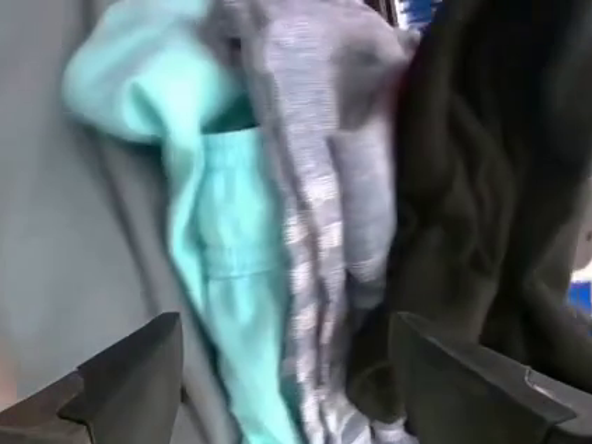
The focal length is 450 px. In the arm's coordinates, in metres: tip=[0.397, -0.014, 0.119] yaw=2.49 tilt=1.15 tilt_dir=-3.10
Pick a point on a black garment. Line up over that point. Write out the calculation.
Black garment: at (490, 39)
Where the gripper would land: (30, 350)
Error right in the image ≈ 0.078 m
Error up in the image ≈ 0.120 m
Image right, in the arm's axes = (cos(yaw), sin(yaw)) = (cos(2.49), sin(2.49)) = (-0.795, 0.606)
Image up, in the arm's axes = (-sin(yaw), cos(yaw)) = (-0.606, -0.795)
Move = error right · image right + error up · image up = 0.078 · (-0.795, 0.606) + 0.120 · (-0.606, -0.795) = (-0.135, -0.048) m
Goal = tip + move = (0.397, -0.014) + (-0.135, -0.048) = (0.262, -0.062) m
Distance to move = √((-0.135)² + (-0.048)²) = 0.143 m
Lined up before moving (within 0.02 m)? 0.143 ≥ 0.02, so no
